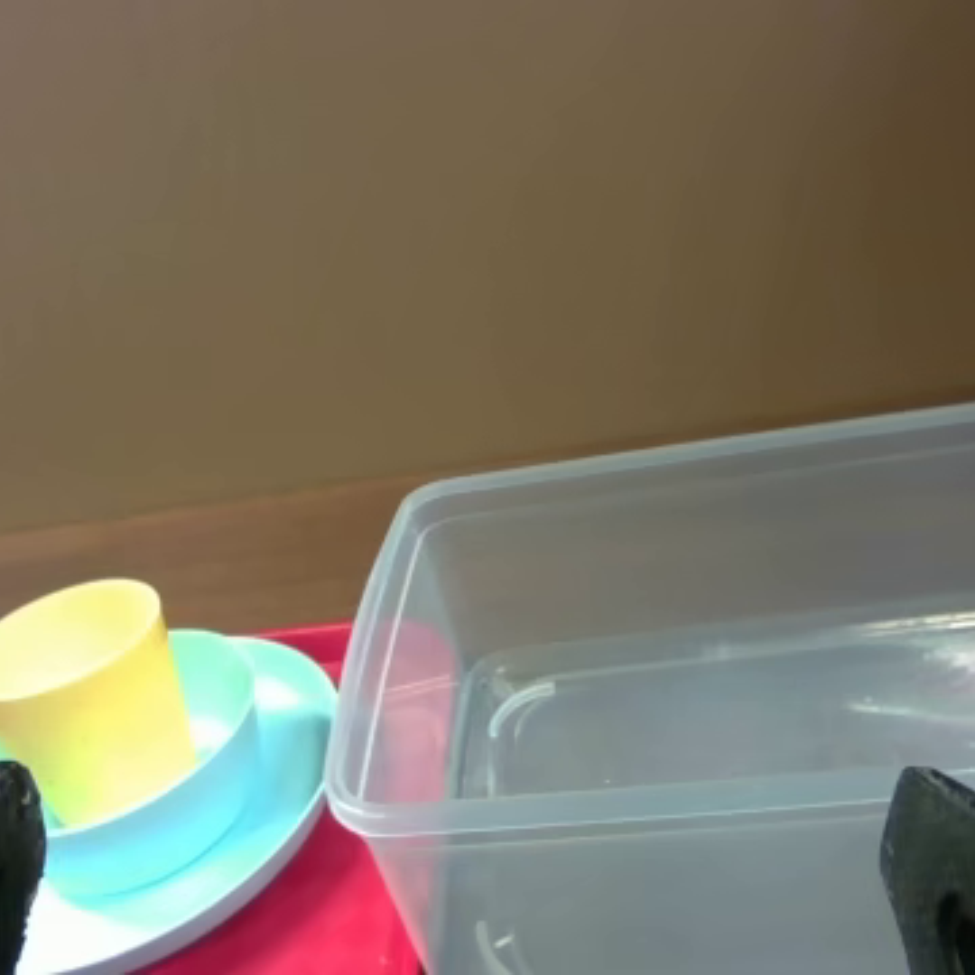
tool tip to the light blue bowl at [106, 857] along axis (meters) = 0.157
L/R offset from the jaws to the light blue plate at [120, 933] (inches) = left by 4.8
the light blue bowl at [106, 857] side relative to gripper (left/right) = left
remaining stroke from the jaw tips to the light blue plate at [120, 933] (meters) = 0.144
